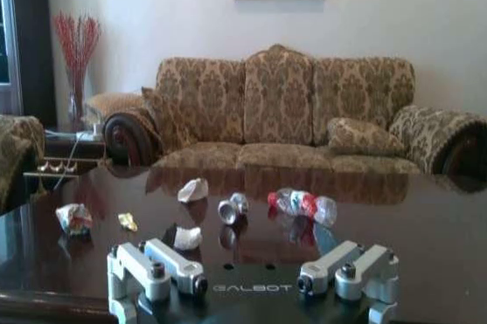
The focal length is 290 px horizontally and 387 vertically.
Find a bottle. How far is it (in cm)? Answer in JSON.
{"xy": [296, 203], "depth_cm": 80.9}
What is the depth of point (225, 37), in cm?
255.0
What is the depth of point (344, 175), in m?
1.218
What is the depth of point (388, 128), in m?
2.098
